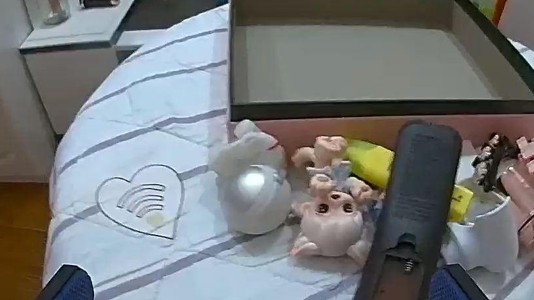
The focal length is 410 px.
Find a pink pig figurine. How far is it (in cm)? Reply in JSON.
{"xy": [331, 218], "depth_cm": 24.9}
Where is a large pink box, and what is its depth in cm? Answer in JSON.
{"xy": [353, 58], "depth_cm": 42.1}
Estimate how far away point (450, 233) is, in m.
0.224
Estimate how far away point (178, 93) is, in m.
0.384
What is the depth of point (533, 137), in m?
0.292
